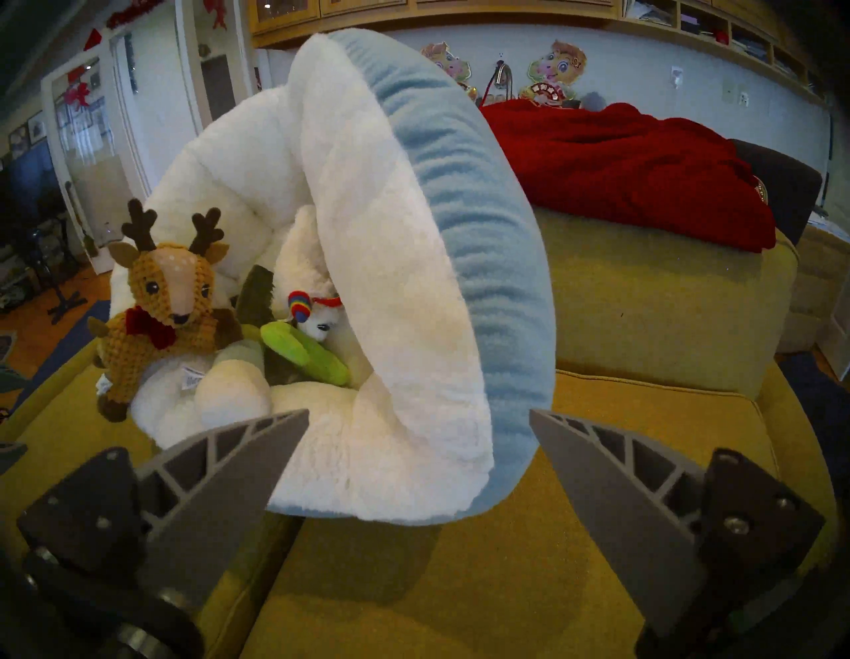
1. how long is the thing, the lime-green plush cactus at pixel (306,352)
108 millimeters
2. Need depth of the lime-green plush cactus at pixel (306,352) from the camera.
326 millimeters
